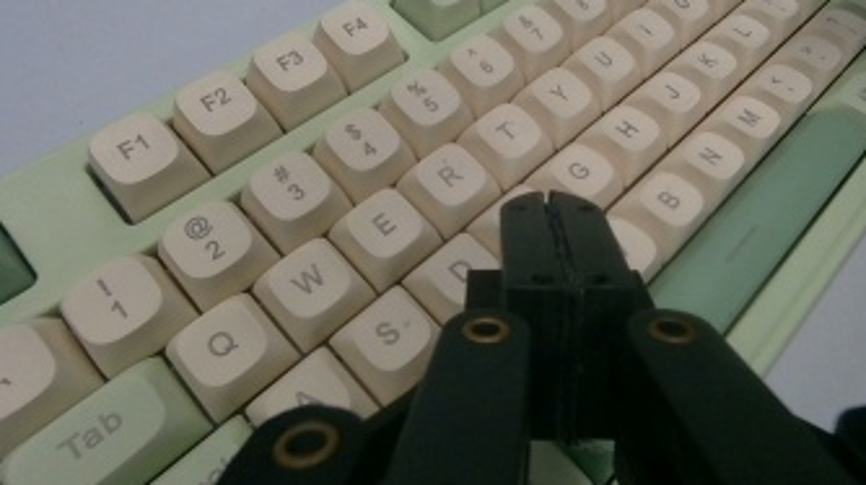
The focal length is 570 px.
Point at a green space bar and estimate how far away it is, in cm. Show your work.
Position in the image: (706, 286)
Opposite edges: (736, 193), (792, 243)
Size in pixels = sqrt((792 - 736)^2 + (243 - 193)^2) = 75 px
Real size: about 1.7 cm
Distance from the camera = focal length * real size / size in pixels = 570 * 1.7 / 75 = 12.9 cm
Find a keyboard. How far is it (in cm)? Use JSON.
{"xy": [696, 66], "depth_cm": 15.4}
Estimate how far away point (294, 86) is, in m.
0.13
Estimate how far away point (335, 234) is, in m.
0.12
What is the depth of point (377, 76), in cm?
14.3
